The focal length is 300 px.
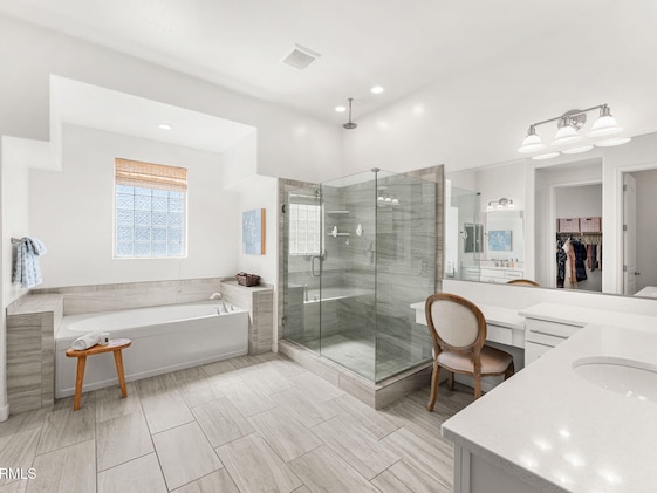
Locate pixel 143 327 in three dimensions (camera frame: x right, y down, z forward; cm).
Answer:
(-181, 79, 295)

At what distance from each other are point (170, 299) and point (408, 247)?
123 inches

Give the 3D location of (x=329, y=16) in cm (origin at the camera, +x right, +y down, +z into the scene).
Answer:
(1, -166, 218)

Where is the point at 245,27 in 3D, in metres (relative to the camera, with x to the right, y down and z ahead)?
(-0.63, -1.66, 2.28)

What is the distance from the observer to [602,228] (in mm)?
2059

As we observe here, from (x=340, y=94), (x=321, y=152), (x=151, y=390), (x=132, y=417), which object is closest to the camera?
(x=132, y=417)

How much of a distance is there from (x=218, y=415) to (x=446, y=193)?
2.76m

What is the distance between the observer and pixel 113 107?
9.65 ft

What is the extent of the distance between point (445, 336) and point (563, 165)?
155 centimetres

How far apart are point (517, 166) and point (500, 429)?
2353mm

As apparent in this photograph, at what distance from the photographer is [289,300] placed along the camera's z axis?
3728 millimetres

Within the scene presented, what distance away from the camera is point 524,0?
2.02 m

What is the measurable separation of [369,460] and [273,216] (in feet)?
8.80

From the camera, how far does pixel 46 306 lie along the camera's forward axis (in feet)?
8.73

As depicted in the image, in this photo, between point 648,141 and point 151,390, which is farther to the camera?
point 151,390

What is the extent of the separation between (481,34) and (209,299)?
13.9 ft

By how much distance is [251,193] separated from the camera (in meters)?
4.27

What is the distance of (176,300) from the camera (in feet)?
13.2

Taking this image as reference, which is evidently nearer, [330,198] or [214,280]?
[330,198]

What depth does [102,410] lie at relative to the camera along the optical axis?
239cm

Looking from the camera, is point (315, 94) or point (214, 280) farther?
point (214, 280)

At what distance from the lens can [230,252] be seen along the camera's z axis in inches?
177

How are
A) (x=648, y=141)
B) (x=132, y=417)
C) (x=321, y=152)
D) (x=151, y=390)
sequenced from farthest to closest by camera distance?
1. (x=321, y=152)
2. (x=151, y=390)
3. (x=132, y=417)
4. (x=648, y=141)
